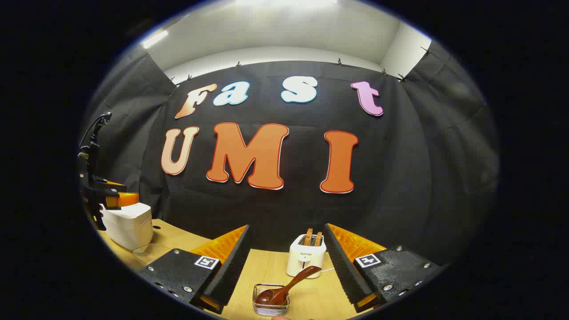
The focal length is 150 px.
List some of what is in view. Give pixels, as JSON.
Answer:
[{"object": "dark brown wooden spoon", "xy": [284, 289]}, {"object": "small wire-mesh chopstick holder", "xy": [271, 304]}]

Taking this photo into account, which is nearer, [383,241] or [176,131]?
[383,241]

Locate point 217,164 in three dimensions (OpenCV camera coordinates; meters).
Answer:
(-0.308, 0.006, 0.585)

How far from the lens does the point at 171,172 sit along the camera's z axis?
0.58 m

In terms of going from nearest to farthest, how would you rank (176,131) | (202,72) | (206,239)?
(206,239)
(176,131)
(202,72)

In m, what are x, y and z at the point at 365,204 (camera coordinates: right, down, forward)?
(0.372, 0.215, 0.558)

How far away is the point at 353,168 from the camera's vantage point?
1.875 ft

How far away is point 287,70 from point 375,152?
744 millimetres

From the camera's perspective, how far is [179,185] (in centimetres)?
57.8

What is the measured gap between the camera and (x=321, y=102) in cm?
63.1

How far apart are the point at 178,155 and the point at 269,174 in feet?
1.68

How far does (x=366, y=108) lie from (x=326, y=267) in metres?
0.89

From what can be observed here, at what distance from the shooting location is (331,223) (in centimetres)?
56.5

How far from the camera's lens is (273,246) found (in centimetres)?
57.0

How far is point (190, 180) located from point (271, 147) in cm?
44.4

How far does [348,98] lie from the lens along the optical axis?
63.6cm

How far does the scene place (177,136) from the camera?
0.62 metres

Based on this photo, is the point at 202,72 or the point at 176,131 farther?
the point at 202,72
